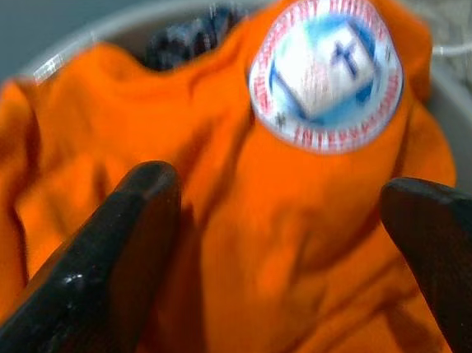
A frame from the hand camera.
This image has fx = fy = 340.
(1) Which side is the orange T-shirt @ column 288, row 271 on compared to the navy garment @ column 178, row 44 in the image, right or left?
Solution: right
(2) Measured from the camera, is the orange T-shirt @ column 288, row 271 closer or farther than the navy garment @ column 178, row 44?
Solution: closer
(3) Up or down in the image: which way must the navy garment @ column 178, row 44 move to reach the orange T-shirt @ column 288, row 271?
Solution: down
